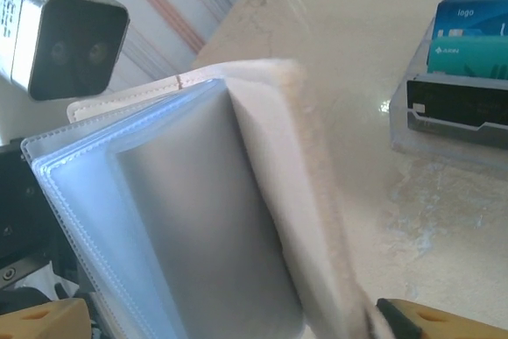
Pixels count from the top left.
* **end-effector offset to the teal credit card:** 18.9 cm to the right, then 4.3 cm up, then 24.5 cm forward
